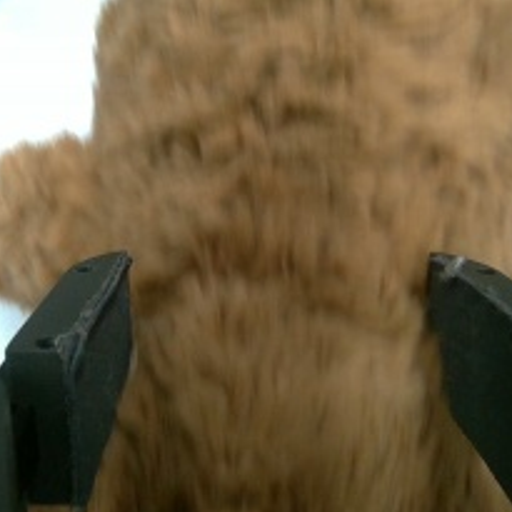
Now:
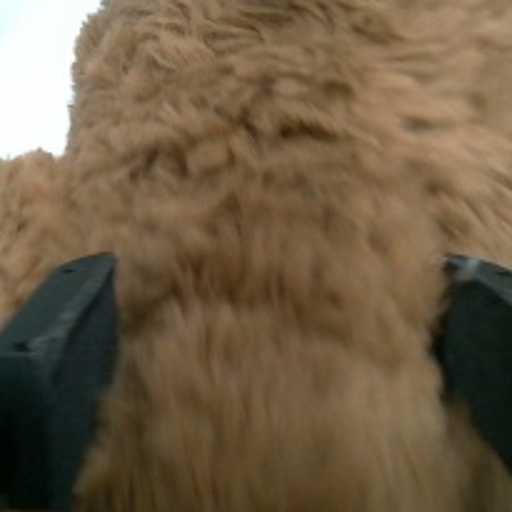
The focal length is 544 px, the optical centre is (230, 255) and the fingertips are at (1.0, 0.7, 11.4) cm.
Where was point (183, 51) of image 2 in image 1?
[192, 30]
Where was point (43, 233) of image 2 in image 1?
[73, 211]
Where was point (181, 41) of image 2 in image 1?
[189, 20]
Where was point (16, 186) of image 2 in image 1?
[46, 167]
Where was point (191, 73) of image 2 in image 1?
[200, 53]
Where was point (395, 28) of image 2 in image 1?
out of view
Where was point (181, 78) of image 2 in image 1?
[191, 58]
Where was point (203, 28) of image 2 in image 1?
[209, 7]
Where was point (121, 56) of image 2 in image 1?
[135, 38]
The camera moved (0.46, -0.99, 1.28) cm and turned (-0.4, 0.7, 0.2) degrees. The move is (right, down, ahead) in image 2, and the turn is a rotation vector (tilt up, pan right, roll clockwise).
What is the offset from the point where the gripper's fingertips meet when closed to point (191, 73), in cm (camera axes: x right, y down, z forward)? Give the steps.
Same point in image 1: (200, 53)
Lens distortion: small
With the camera's turn undone = (200, 53) rotated by (0.4, -0.7, -0.2) degrees = (193, 49)
Shift in y = 49 - 73 = -24 px
Pixels from centre = 49 - 255 = -206 px
Depth = (focal length · move down - pixels from centre · move ahead) / shift = (544 · (-0.99) - (-206) · 1.28) / (-24) = (-538.56 - (-263.68)) / (-24) = -274.88 / (-24) = 11.5 cm
Right of the camera = (x - centre x) · depth / focal length = (191 - 230) · 11.5 / 544 = -0.8 cm
Down from the camera = (y - centre y) · depth / focal length = (73 - 255) · 11.5 / 544 = -3.8 cm
From the fingertips = (right, down, depth) - fingertips = (-0.8, -3.8, 11.5) - (1.0, 0.7, 11.4) = (-1.8, -4.5, 0.1) cm
Is that point where the fingertips would close? no
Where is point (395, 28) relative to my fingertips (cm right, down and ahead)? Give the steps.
Same point in image 1: out of view, so can't triangulate
Depth by eye ≈ 10.7 cm
Right of the camera = (x - centre x) · depth / focal length = (395 - 230) · 10.7 / 544 = 3.2 cm
Down from the camera = (y - centre y) · depth / focal length = (28 - 255) · 10.7 / 544 = -4.5 cm
From the fingertips = (right, down, depth) - fingertips = (3.2, -4.5, 10.7) - (1.0, 0.7, 11.4) = (2.2, -5.2, -0.7) cm
Is that point where the fingertips would close? no
